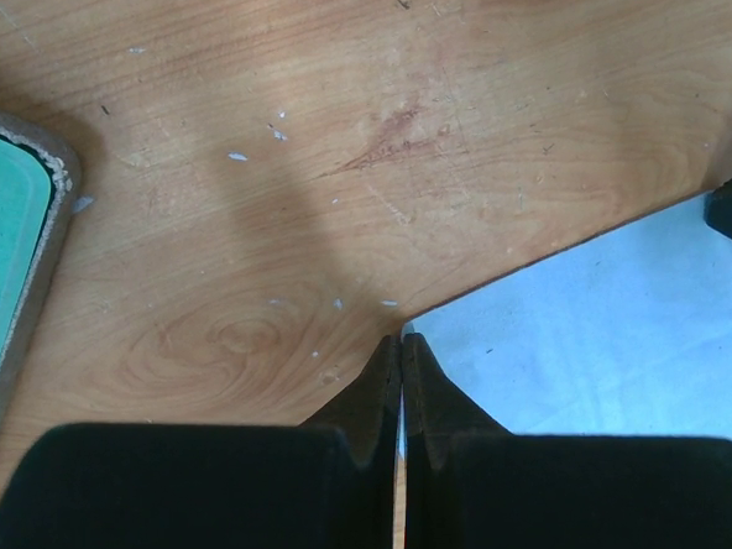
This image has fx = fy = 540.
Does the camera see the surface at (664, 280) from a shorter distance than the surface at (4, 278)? no
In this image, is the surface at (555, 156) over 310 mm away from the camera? no
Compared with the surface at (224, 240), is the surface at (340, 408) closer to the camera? yes
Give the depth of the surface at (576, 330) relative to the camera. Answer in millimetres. Its depth is about 160 mm.
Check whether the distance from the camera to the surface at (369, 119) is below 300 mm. yes
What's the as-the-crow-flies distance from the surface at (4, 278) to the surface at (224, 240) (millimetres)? Somewhere around 49 mm.
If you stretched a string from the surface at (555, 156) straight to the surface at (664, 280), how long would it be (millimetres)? Just about 57 mm.
